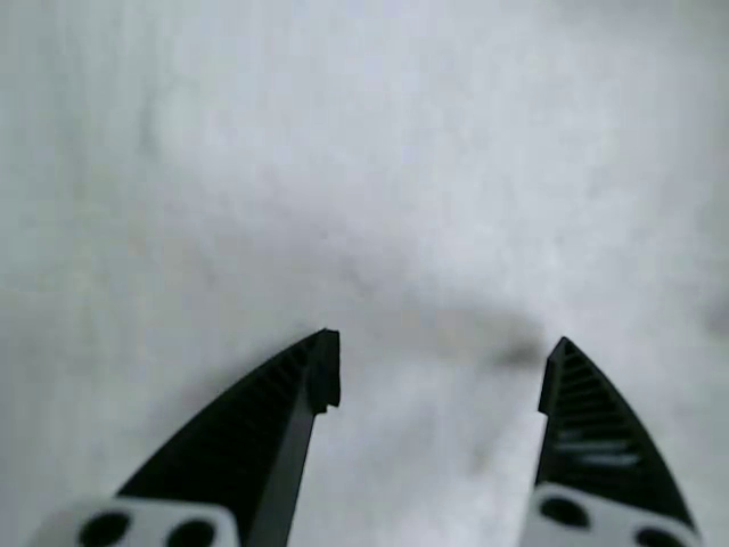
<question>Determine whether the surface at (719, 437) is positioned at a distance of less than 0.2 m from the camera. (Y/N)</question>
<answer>Y</answer>
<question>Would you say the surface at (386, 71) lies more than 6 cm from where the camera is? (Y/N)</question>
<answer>Y</answer>
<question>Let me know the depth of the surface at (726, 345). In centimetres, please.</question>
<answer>about 13.0 cm</answer>
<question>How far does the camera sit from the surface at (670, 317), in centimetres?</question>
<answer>about 13.0 cm</answer>
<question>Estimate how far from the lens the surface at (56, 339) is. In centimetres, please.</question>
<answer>about 13.4 cm</answer>
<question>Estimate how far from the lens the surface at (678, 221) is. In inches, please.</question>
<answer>about 5.1 in</answer>
